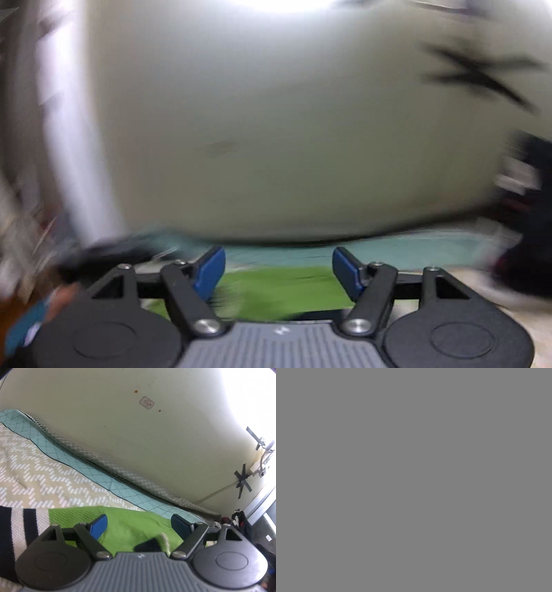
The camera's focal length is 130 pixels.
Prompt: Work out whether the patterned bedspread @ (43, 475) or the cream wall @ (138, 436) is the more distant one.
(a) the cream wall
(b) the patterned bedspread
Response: (a)

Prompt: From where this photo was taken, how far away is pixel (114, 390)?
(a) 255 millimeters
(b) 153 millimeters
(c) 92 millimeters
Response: (a)

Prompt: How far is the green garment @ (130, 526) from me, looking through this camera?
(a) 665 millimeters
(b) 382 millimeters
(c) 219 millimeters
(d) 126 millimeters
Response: (c)

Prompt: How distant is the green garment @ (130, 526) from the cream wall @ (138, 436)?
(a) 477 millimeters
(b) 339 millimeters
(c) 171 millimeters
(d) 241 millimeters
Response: (d)

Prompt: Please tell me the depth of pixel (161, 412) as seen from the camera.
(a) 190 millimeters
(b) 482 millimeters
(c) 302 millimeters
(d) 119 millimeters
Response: (c)

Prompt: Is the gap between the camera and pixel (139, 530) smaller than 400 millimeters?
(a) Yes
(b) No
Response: (a)

